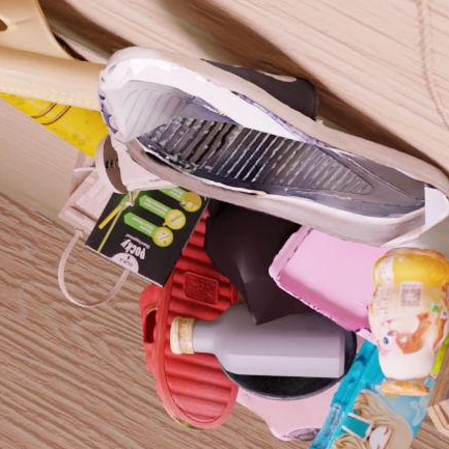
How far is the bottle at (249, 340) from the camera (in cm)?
89.0
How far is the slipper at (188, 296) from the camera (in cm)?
96.5
